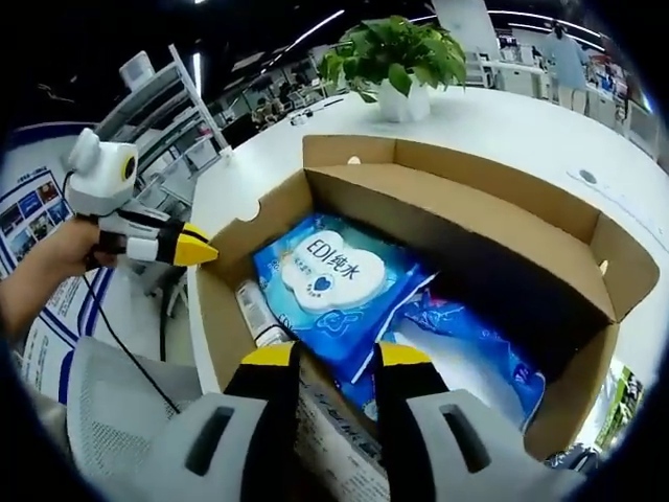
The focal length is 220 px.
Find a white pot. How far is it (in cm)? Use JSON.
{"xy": [398, 109], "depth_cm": 46.0}
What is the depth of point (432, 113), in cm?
48.2
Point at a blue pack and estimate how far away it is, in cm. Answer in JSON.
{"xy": [336, 282], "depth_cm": 17.1}
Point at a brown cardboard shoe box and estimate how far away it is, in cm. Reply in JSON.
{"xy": [521, 250], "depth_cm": 7.8}
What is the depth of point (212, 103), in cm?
423.9
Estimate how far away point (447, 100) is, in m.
0.54
